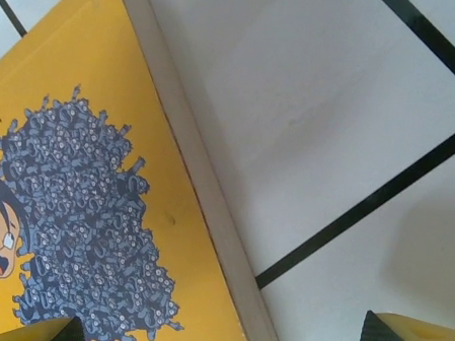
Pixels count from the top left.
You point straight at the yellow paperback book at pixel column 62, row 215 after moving 6 cm left and 0 cm up.
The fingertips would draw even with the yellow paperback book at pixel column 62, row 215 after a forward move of 6 cm.
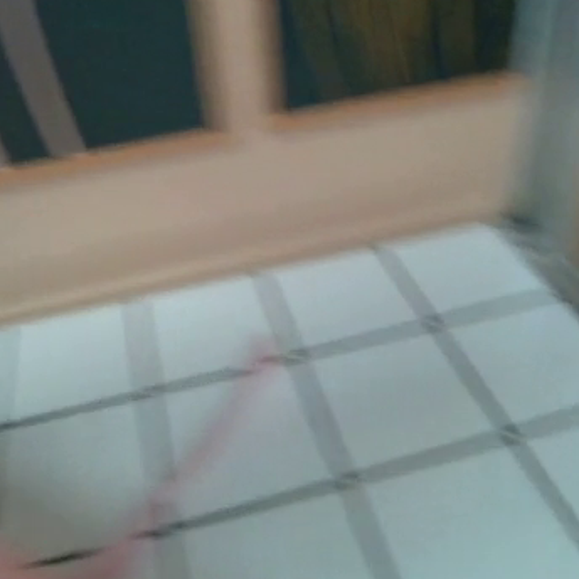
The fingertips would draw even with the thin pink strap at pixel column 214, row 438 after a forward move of 23 cm.
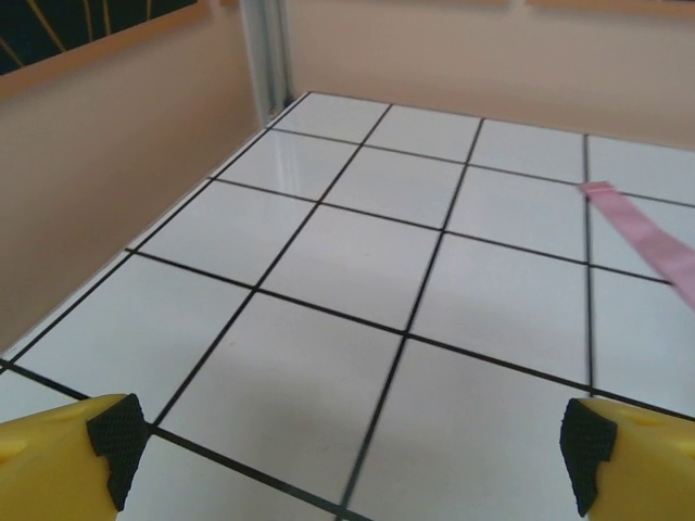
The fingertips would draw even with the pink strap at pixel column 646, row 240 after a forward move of 21 cm.
